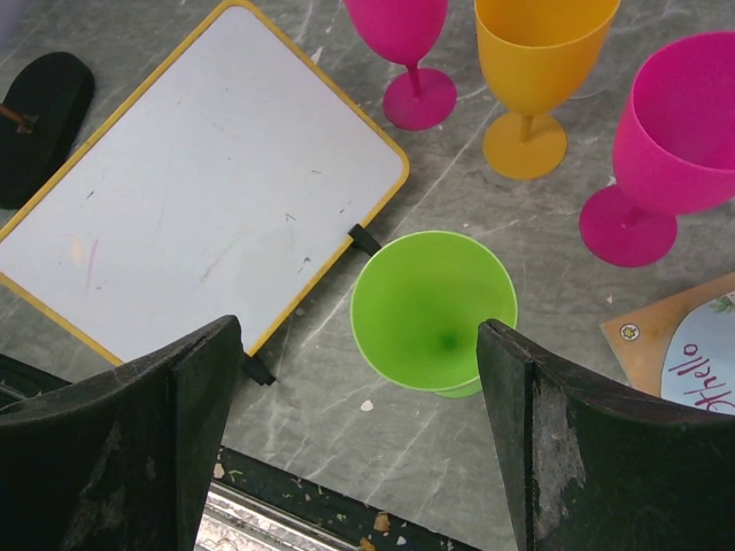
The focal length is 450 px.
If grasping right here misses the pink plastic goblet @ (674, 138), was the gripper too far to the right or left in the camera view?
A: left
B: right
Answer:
A: left
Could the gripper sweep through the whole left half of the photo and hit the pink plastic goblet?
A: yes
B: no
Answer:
B: no
